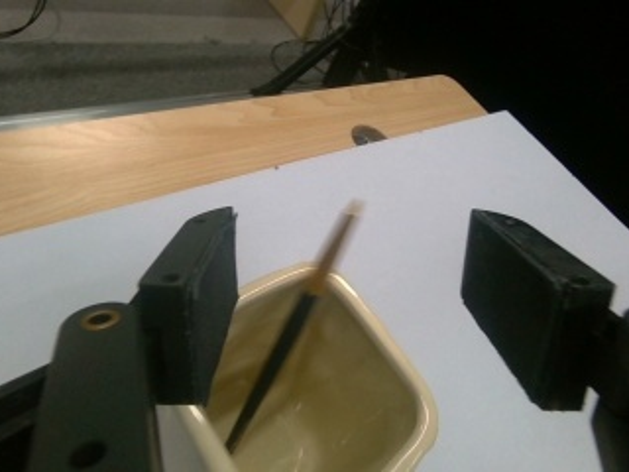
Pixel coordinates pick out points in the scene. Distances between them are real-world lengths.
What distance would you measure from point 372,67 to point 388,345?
1.652 meters

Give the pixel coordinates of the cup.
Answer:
(407, 378)

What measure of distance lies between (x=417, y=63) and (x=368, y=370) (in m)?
1.522

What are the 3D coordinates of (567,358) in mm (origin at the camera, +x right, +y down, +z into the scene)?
(44, 21, 74)

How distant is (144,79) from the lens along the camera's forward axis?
4.685ft

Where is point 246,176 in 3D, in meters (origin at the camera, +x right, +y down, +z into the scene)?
(-0.054, -0.047, 0.337)

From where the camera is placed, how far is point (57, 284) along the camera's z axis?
23.7 centimetres

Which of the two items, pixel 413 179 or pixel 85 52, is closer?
pixel 413 179

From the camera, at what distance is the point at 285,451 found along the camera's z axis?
0.229 metres

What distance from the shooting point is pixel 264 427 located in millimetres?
232

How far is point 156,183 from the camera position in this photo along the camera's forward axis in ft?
1.068

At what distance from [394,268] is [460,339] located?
73 millimetres

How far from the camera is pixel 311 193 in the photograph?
13.87 inches

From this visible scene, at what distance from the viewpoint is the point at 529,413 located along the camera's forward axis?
308mm

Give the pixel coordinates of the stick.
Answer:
[287,341]

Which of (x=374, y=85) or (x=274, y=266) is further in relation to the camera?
(x=374, y=85)

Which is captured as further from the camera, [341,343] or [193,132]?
[193,132]

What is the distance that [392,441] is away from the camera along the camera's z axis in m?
0.163

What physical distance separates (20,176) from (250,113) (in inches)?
8.11
